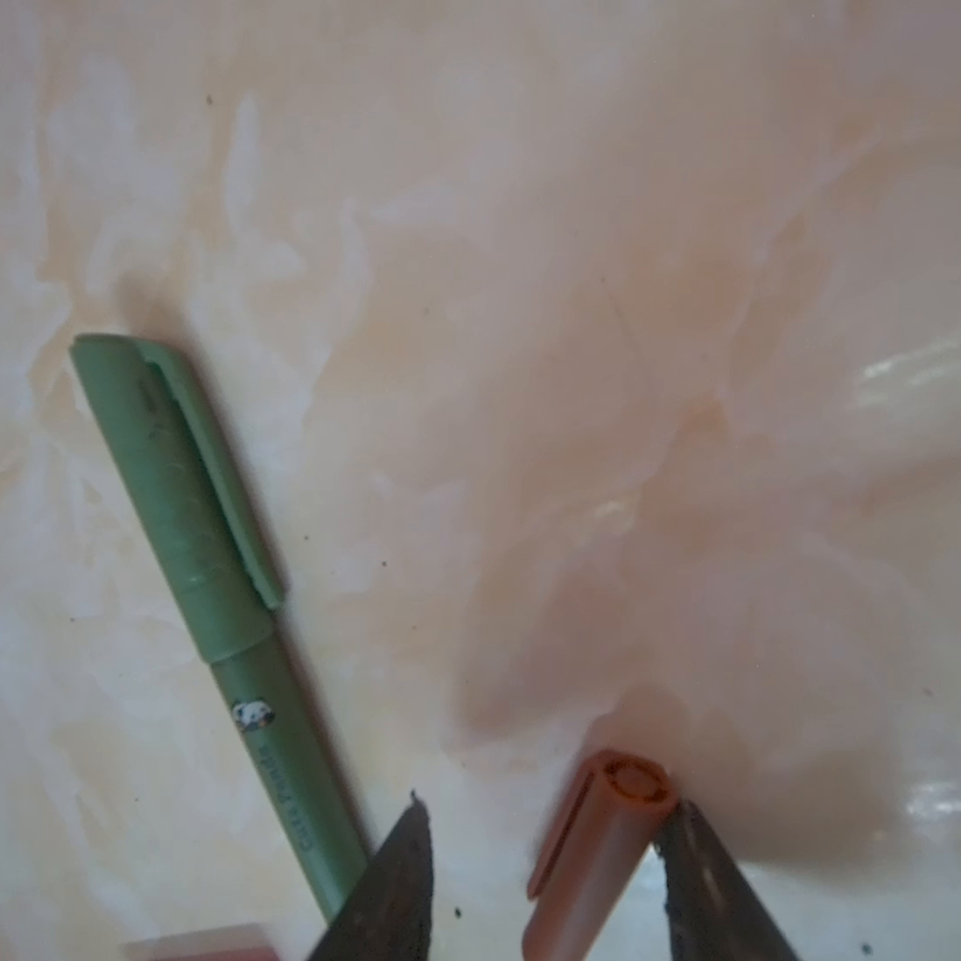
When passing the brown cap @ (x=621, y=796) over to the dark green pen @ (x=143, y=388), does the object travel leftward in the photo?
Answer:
yes
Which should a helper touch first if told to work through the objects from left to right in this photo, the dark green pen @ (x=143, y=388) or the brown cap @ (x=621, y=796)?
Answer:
the dark green pen
